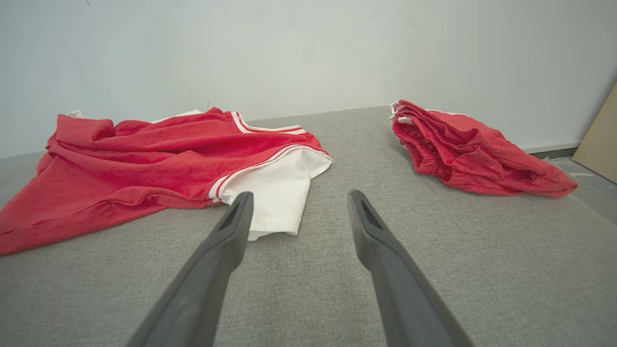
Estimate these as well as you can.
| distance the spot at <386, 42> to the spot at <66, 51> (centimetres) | 76 |
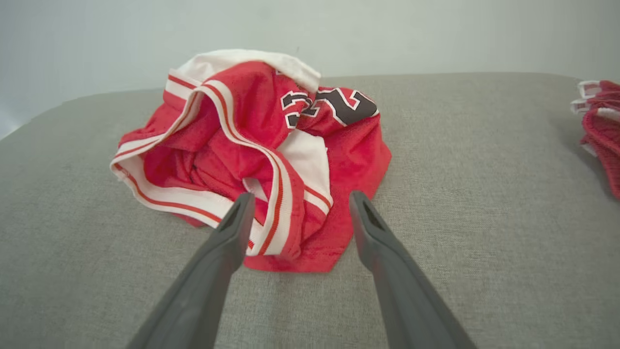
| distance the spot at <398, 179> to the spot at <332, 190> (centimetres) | 6 |
